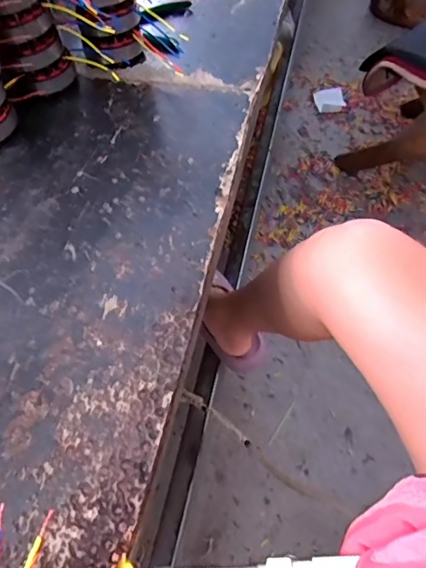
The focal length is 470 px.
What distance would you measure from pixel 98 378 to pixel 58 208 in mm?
205

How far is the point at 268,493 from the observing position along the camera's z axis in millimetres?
867

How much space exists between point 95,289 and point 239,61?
40.2 centimetres

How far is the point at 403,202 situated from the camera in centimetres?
116.2

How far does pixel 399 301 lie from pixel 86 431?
10.85 inches

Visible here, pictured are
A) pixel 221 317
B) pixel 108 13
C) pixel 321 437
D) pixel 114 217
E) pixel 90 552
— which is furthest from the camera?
pixel 321 437

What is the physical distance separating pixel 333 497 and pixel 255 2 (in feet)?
2.714

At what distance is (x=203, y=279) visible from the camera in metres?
0.444

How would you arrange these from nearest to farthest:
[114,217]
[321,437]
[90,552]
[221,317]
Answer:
[90,552] → [114,217] → [221,317] → [321,437]

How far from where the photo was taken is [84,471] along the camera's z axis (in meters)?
0.354

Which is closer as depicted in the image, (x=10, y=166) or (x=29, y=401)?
(x=29, y=401)

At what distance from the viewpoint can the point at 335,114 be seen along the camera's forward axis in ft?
4.485

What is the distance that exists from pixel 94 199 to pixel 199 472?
23.42 inches

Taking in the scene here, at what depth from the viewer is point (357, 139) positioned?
1321 mm

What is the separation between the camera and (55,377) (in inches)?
15.49

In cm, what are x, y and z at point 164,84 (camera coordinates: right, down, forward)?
(-6.6, -27.1, 61.2)

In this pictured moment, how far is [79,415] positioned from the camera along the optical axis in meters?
0.376

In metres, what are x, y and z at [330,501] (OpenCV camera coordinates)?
(0.191, 0.357, 0.852)

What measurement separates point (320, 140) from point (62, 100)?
35.28 inches

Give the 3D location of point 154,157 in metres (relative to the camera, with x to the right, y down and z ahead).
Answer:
(-0.070, -0.149, 0.535)

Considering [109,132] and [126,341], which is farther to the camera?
[109,132]

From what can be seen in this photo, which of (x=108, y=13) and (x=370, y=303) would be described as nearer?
(x=370, y=303)

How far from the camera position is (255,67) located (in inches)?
24.76
